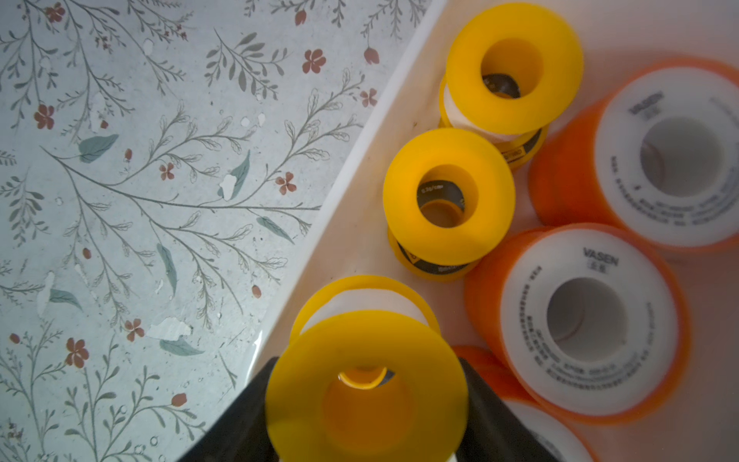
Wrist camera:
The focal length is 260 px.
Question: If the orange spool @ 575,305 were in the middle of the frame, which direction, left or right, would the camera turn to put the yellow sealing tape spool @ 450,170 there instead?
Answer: left

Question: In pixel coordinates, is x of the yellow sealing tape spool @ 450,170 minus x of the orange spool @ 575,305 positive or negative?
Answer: negative

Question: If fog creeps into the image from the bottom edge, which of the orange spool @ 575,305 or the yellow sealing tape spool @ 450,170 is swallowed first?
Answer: the orange spool

